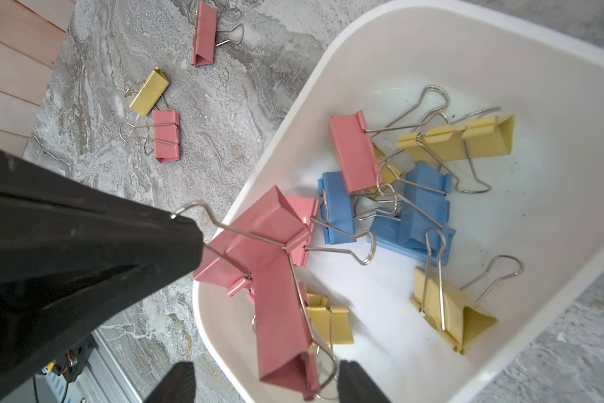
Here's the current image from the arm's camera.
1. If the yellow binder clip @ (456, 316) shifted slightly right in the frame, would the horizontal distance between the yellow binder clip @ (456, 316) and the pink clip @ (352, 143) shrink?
no
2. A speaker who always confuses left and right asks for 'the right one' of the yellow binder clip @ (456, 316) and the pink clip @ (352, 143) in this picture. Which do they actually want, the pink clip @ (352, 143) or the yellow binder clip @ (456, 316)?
the pink clip
